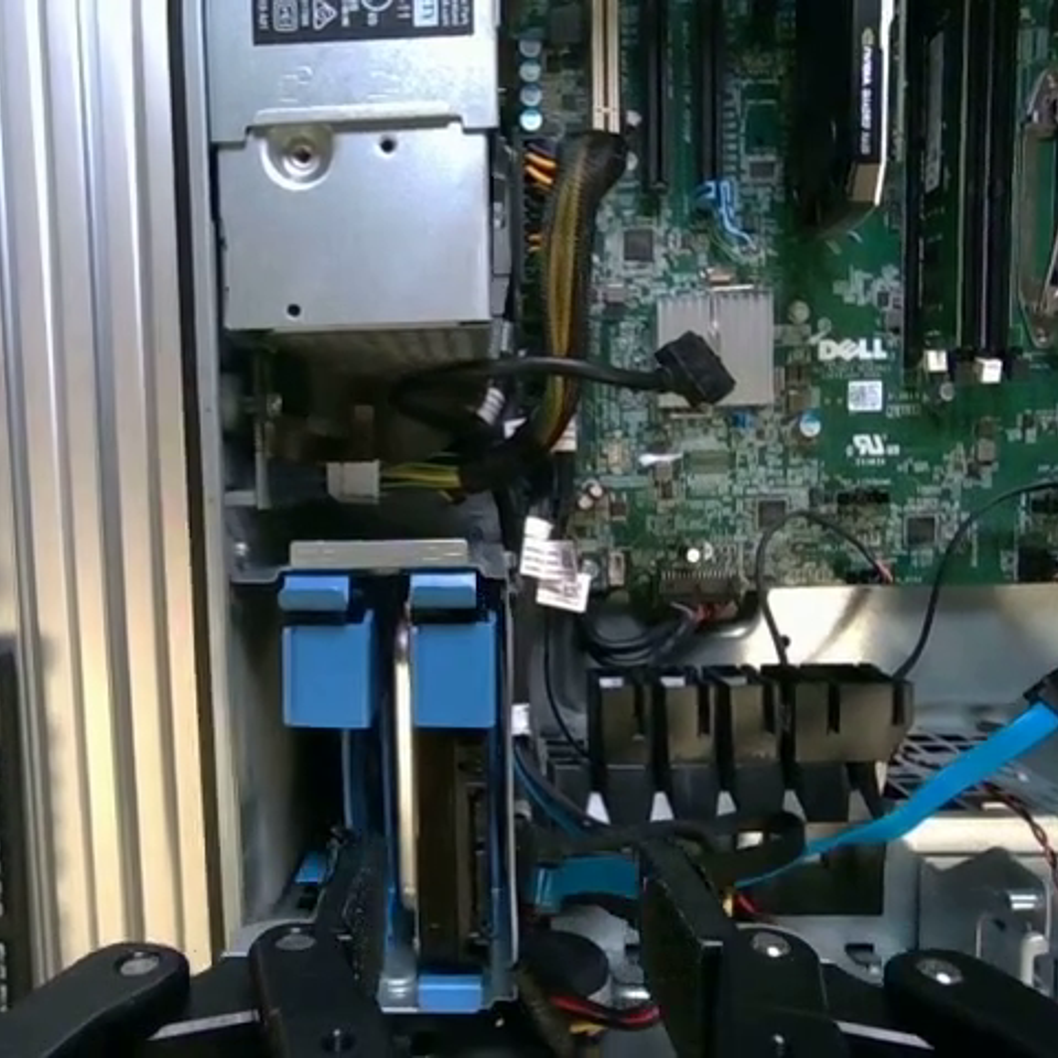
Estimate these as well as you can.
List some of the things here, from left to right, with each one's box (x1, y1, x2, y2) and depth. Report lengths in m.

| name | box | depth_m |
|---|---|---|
| black RAM slot | [641, 0, 674, 192] | 0.328 |
| black cable connector | [657, 331, 736, 408] | 0.272 |
| black RAM slot | [692, 0, 725, 185] | 0.328 |
| black RAM slot | [902, 4, 930, 373] | 0.321 |
| black RAM slot | [959, 0, 996, 348] | 0.319 |
| black RAM slot | [970, 0, 1021, 357] | 0.320 |

